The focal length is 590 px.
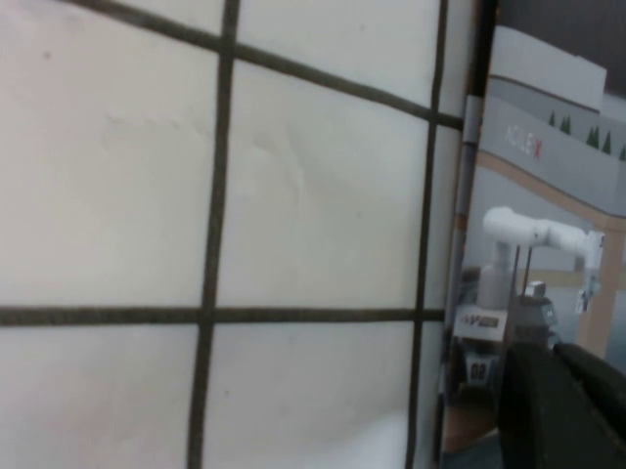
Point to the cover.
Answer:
(548, 195)

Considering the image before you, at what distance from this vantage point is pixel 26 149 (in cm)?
11.7

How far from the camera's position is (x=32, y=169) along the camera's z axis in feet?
0.387
